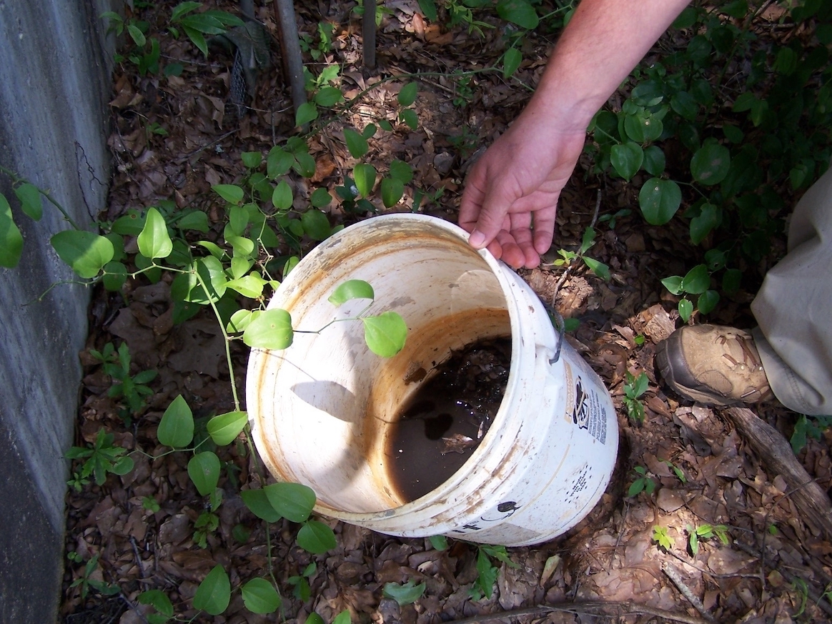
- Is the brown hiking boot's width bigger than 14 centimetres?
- No
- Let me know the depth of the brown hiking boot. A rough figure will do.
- Approx. 99 centimetres
